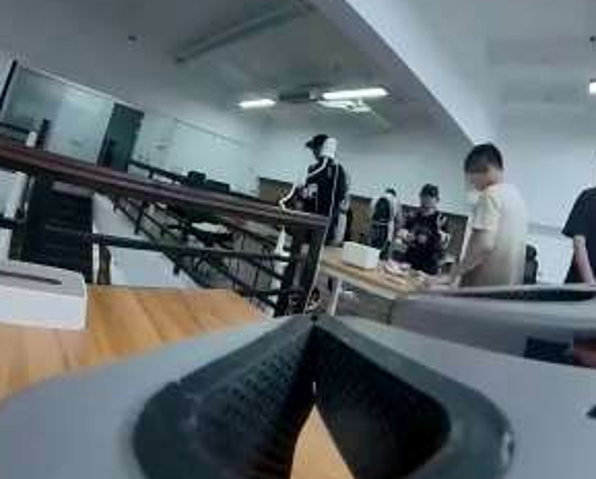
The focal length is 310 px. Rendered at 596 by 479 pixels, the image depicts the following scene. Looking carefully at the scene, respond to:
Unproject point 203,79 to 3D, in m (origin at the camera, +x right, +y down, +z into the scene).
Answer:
(-1.856, -2.979, 5.245)

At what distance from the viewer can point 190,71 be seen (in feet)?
16.961

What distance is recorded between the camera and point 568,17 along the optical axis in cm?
192.3

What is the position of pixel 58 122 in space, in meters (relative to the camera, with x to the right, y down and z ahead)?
(-4.383, -1.887, 4.568)

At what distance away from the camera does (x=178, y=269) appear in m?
2.780

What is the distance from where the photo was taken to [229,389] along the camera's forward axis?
73mm

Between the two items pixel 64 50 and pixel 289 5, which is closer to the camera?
pixel 289 5

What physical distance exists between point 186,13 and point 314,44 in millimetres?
1954

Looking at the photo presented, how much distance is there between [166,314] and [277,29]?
4.208 metres

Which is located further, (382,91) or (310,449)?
(382,91)

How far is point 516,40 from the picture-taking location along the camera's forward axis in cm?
257.0

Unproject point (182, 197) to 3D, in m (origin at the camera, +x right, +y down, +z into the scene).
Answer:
(-0.422, -0.144, 1.093)

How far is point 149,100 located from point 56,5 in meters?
2.324

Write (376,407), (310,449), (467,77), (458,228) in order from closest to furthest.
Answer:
(376,407) < (310,449) < (467,77) < (458,228)

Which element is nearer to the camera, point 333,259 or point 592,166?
point 333,259

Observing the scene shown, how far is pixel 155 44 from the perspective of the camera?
462.5 cm

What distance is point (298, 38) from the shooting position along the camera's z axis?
3721 mm

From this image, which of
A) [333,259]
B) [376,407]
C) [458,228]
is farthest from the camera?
[458,228]

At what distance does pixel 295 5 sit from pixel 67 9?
13.053ft

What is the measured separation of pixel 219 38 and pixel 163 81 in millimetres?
1621

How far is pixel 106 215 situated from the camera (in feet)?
14.350

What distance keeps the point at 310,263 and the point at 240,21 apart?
12.424ft

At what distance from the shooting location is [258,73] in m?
5.141
